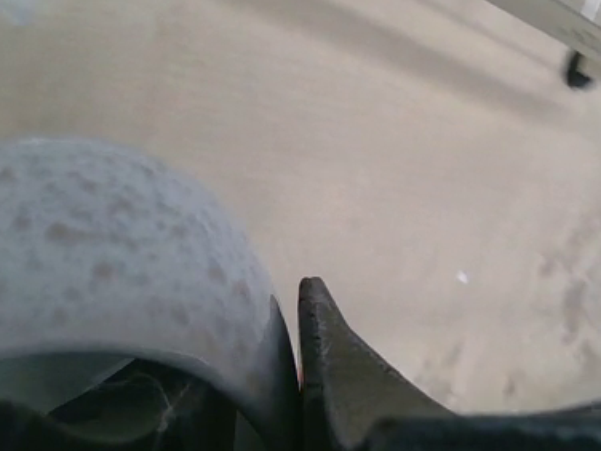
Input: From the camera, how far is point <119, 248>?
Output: 9.1 centimetres
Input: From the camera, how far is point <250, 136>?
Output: 23.4 centimetres
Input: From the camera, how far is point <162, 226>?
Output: 10.0 centimetres
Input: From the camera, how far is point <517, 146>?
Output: 33.2 centimetres
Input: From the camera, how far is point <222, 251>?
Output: 10.8 centimetres
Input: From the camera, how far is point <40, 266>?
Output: 8.5 centimetres
